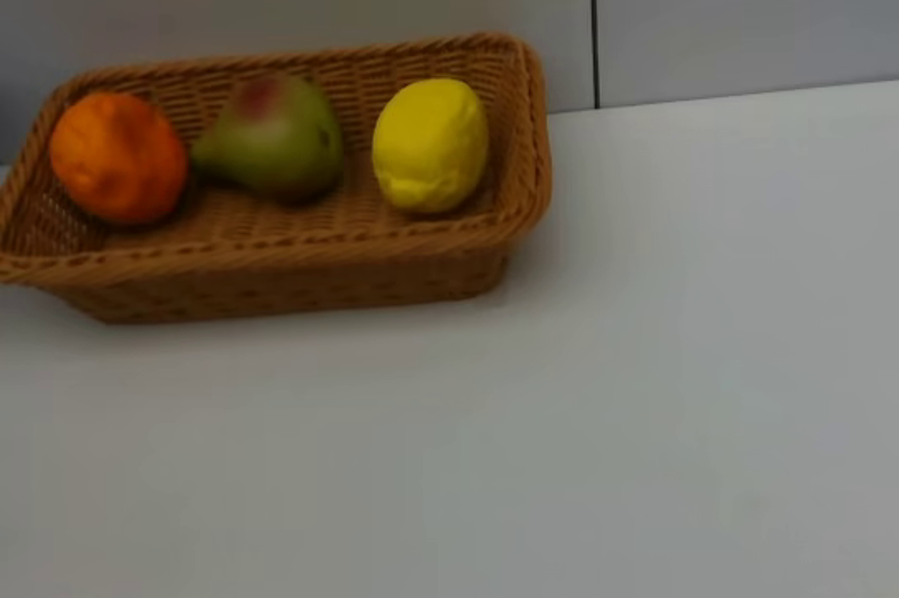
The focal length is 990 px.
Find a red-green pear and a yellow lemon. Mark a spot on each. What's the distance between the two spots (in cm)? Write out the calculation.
Red-green pear: at (270, 139), depth ≈ 55.7 cm
Yellow lemon: at (432, 146), depth ≈ 54.2 cm
Offset in the image plane ≈ 9.1 cm
Depth offset = 55.7 - 54.2 = 1.5 cm
Distance = √(offset in the image plane² + depth offset²) = √(9.1² + 1.5²) = 9.2 cm
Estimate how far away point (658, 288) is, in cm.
54.8
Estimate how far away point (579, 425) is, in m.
0.49
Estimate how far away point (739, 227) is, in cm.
57.7
